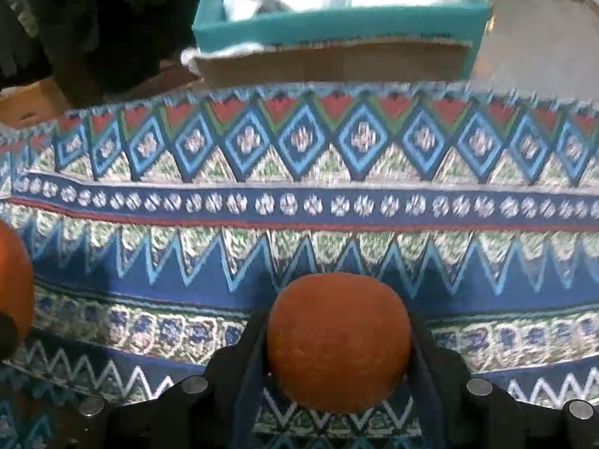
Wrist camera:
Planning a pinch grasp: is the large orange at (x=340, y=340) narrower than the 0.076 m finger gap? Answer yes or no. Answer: Yes
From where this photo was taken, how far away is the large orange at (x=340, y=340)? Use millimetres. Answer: It's about 90 mm away.
